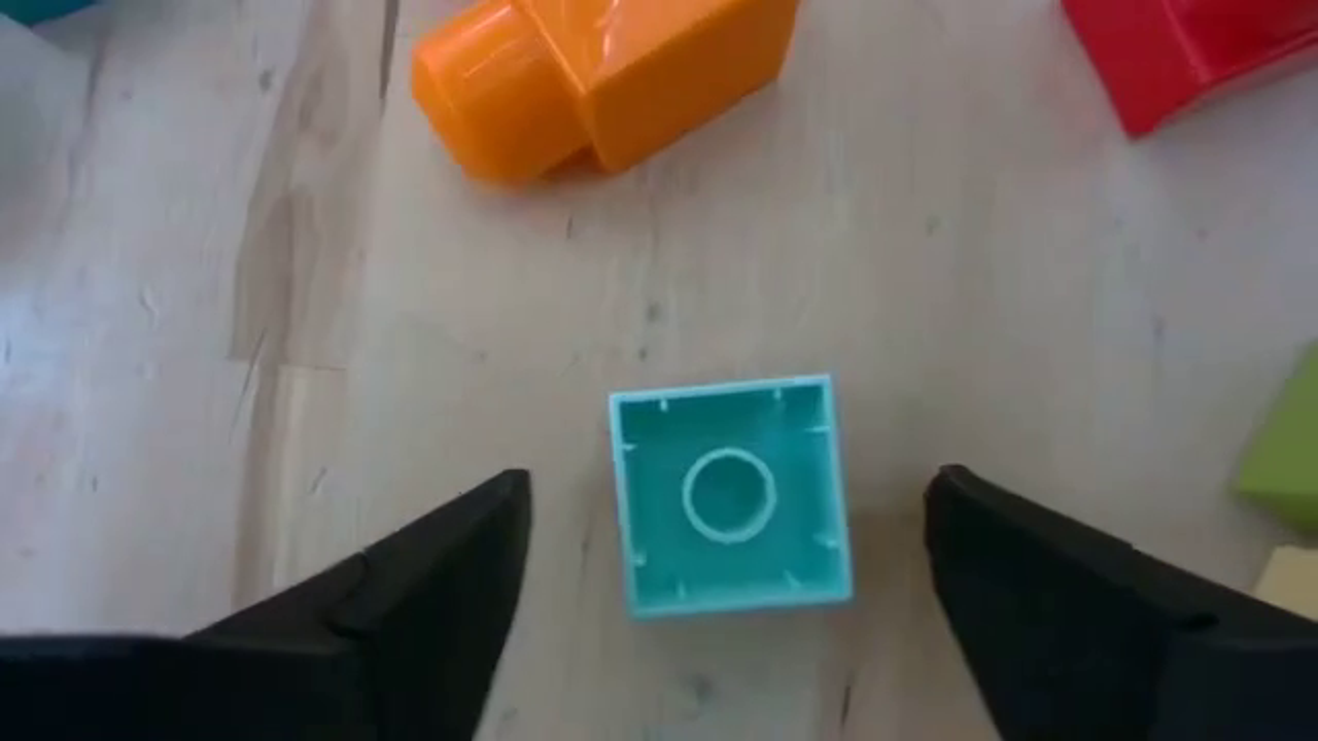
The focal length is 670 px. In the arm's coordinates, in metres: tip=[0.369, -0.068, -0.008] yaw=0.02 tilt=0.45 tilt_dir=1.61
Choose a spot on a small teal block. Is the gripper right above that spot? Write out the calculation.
Small teal block: at (725, 449)
Going straight down, the gripper lands at: (726, 493)
Error right in the image ~ -0.002 m
Error up in the image ~ 0.007 m
Image right, in the arm's axes = (cos(yaw), sin(yaw)) = (cos(0.02), sin(0.02)) = (1.000, 0.020)
Image up, in the arm's axes = (-sin(yaw), cos(yaw)) = (-0.020, 1.000)
Move = error right * image right + error up * image up = -0.002 * (1.000, 0.020) + 0.007 * (-0.020, 1.000) = (-0.002, 0.007) m
New position = tip + move = (0.369, -0.068) + (-0.002, 0.007) = (0.367, -0.061) m
Distance to move = sqrt((-0.002)**2 + 0.007**2) = 0.007 m
Lined up (within 0.02 m)? 0.007 < 0.02, so yes
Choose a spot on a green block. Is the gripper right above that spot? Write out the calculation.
Green block: at (1279, 466)
Going straight down, the gripper lands at: (726, 493)
Error right in the image ~ 0.090 m
Error up in the image ~ 0.004 m
Image right, in the arm's axes = (cos(yaw), sin(yaw)) = (cos(0.02), sin(0.02)) = (1.000, 0.020)
Image up, in the arm's axes = (-sin(yaw), cos(yaw)) = (-0.020, 1.000)
Move = error right * image right + error up * image up = 0.090 * (1.000, 0.020) + 0.004 * (-0.020, 1.000) = (0.090, 0.006) m
New position = tip + move = (0.369, -0.068) + (0.090, 0.006) = (0.459, -0.062) m
Distance to move = sqrt(0.090**2 + 0.006**2) = 0.090 m
Lined up (within 0.02 m)? 0.090 >= 0.02, so no
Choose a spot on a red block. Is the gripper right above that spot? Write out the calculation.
Red block: at (1178, 50)
Going straight down, the gripper lands at: (726, 493)
Error right in the image ~ 0.071 m
Error up in the image ~ 0.071 m
Image right, in the arm's axes = (cos(yaw), sin(yaw)) = (cos(0.02), sin(0.02)) = (1.000, 0.020)
Image up, in the arm's axes = (-sin(yaw), cos(yaw)) = (-0.020, 1.000)
Move = error right * image right + error up * image up = 0.071 * (1.000, 0.020) + 0.071 * (-0.020, 1.000) = (0.070, 0.072) m
New position = tip + move = (0.369, -0.068) + (0.070, 0.072) = (0.439, 0.004) m
Distance to move = sqrt(0.070**2 + 0.072**2) = 0.100 m
Lined up (within 0.02 m)? 0.100 >= 0.02, so no
